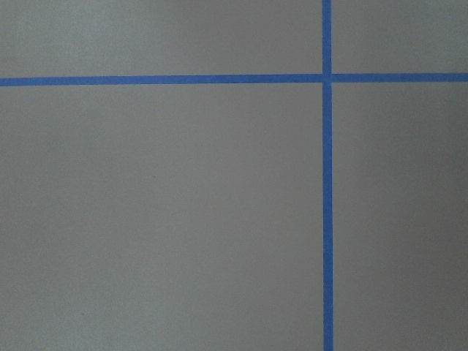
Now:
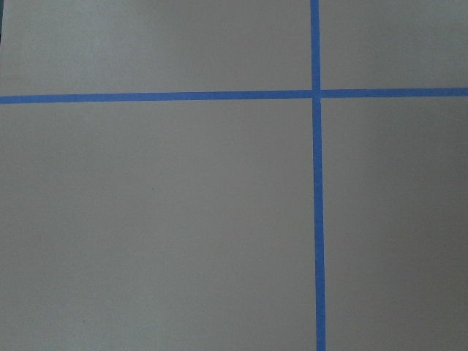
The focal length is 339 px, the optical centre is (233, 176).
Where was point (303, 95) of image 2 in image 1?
[313, 79]
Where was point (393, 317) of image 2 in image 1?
[403, 310]
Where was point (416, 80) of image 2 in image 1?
[431, 65]
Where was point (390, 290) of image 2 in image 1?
[400, 282]
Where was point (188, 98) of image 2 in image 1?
[192, 81]
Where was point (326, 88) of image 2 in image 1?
[337, 72]
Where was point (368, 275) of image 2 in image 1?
[378, 267]
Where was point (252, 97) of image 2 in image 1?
[260, 81]
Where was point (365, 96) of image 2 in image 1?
[377, 81]
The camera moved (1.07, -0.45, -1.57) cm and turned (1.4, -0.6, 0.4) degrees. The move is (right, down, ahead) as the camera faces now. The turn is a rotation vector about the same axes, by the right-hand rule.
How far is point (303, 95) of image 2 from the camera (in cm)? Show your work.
In image 1: (313, 79)
Lens distortion: small
With the camera's turn undone = (313, 79) rotated by (-1.4, 0.6, -0.4) degrees = (316, 87)
Shift in x = 316 - 303 = 13 px
Pixels from centre = 316 - 233 = 83 px
Depth = (focal length · move right - pixels from centre · move ahead) / shift = (339 · 1.07 - 83 · (-1.57)) / 13 = (362.73 - (-130.31)) / 13 = 493.04 / 13 = 37.9 cm
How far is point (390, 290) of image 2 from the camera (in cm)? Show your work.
In image 1: (400, 282)
Lens distortion: small
With the camera's turn undone = (400, 282) rotated by (-1.4, 0.6, -0.4) degrees = (407, 291)
Shift in x = 407 - 390 = 17 px
Pixels from centre = 407 - 233 = 174 px
Depth = (focal length · move right - pixels from centre · move ahead) / shift = (339 · 1.07 - 174 · (-1.57)) / 17 = (362.73 - (-273.18)) / 17 = 635.91 / 17 = 37.4 cm
